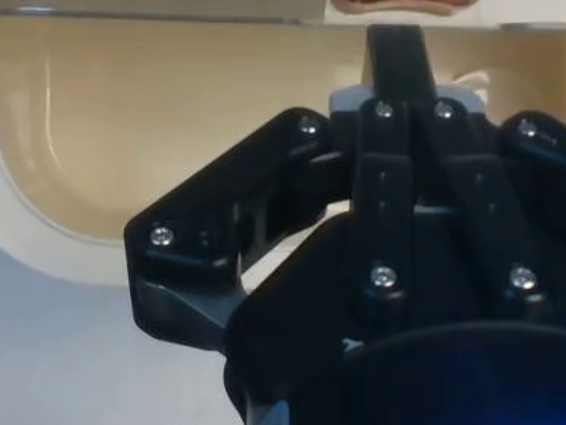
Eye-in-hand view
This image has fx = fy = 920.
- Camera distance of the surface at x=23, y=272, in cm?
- 54.0 cm
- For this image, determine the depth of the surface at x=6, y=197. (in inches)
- 15.6 in
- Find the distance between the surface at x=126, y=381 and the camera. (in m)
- 0.548 m
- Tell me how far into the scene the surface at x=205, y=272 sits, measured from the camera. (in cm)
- 15.8 cm
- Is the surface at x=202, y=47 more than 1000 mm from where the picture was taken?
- no
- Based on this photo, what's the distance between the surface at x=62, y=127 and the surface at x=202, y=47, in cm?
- 9.4 cm
